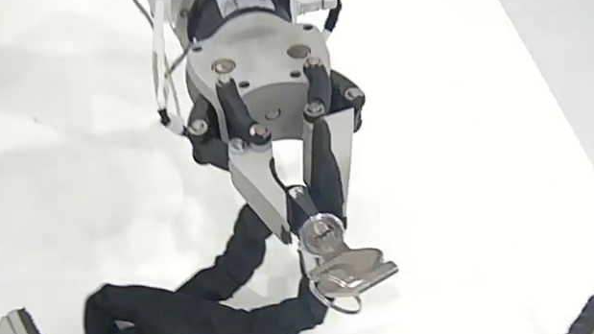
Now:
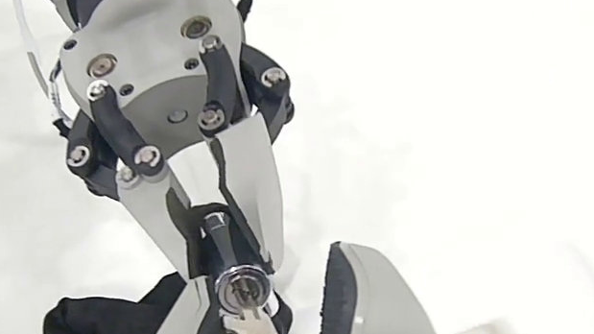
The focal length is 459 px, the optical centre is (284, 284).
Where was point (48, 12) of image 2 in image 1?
[116, 35]
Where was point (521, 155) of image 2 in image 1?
[499, 228]
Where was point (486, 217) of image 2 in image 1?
[466, 272]
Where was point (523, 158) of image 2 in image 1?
[500, 231]
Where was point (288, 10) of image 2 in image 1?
hidden
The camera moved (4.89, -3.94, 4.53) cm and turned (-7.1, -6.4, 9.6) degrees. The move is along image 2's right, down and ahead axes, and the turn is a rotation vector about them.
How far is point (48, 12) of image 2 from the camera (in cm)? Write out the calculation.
Match in image 1: (116, 35)
Lens distortion: too large to triangulate
Estimated depth ≈ 42.5 cm
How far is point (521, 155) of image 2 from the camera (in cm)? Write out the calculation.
Match in image 1: (499, 228)
Lens distortion: too large to triangulate
Estimated depth ≈ 32.7 cm
